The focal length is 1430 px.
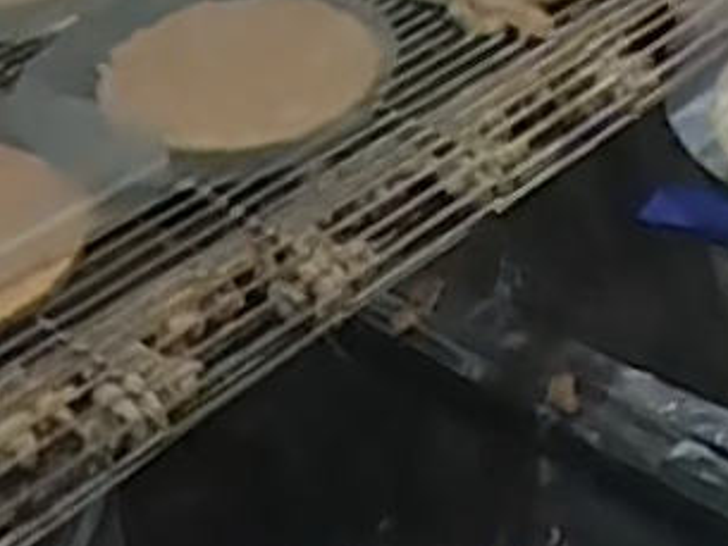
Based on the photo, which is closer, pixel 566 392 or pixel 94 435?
pixel 94 435

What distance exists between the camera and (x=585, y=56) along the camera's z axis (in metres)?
0.468

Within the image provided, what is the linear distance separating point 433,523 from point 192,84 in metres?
0.290

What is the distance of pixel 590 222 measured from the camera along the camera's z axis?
0.842 metres

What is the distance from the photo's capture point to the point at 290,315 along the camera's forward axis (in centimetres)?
39.6

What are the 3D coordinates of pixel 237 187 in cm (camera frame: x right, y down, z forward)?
(-3.7, -2.5, 42.1)

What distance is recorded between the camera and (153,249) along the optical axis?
16.15 inches

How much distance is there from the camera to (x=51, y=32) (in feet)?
1.648

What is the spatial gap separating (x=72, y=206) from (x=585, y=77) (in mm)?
167

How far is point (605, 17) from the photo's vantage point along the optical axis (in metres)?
0.487

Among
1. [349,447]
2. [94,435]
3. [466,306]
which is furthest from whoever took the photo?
[349,447]

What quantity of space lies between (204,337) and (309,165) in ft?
0.224

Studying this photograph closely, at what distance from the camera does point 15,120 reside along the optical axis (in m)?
0.448

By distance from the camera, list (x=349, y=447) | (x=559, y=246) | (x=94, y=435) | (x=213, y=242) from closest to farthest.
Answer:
(x=94, y=435), (x=213, y=242), (x=349, y=447), (x=559, y=246)

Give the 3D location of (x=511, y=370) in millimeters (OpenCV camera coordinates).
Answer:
(62, 41, 594)

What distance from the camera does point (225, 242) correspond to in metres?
0.413

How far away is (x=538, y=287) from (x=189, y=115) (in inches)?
17.84

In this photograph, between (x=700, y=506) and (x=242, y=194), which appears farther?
(x=700, y=506)

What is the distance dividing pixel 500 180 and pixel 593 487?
0.187 metres

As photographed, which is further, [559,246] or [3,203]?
[559,246]

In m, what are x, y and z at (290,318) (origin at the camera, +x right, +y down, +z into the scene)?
(-0.020, 0.012, 0.396)

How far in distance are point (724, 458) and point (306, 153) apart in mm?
213

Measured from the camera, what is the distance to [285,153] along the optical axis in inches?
16.95
